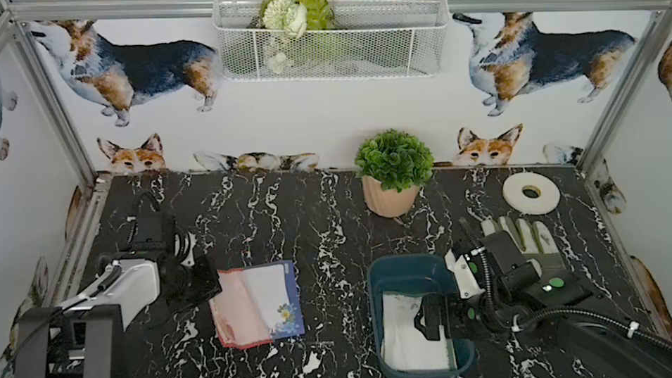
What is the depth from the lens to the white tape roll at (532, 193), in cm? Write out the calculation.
Real size ≈ 13.2 cm
Edge pixels: (502, 193), (561, 193)
Size in the image = 561 − 502 = 59 px
Focal length ≈ 530 px
Depth = focal length × real size ÷ size in the image = 530 × 13.2 ÷ 59 = 118.6 cm
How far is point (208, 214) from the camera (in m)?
1.162
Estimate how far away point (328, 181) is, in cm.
122.8
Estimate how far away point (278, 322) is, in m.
0.986
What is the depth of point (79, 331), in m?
0.534
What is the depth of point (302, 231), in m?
1.133
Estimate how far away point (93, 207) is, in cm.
121.0
